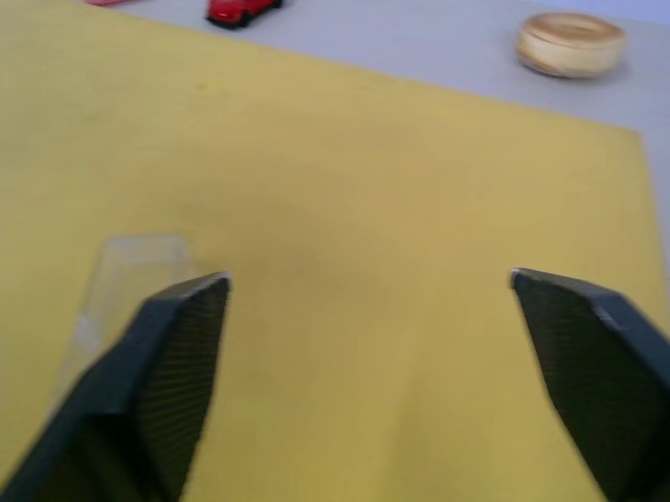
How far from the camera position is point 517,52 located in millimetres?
389

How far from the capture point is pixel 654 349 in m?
0.06

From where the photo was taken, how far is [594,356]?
0.229ft

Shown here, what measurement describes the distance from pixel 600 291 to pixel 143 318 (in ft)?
0.26

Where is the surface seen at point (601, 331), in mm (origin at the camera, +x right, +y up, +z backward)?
(44, -14, -68)

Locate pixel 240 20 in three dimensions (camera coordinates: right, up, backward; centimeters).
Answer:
(-9.6, 23.3, -41.5)

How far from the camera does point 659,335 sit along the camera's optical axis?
6.4cm

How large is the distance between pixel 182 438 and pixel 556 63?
0.42 metres

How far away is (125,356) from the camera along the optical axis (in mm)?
61

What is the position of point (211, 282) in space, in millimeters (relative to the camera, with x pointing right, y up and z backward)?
(-27, -8, -92)

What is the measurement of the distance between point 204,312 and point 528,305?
0.07 m

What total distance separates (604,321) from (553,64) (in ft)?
1.25

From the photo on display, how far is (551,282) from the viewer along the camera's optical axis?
0.08 meters

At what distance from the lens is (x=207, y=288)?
0.286ft

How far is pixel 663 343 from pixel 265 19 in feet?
1.57

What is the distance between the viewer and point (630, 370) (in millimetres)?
62

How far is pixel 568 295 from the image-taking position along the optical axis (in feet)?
0.25
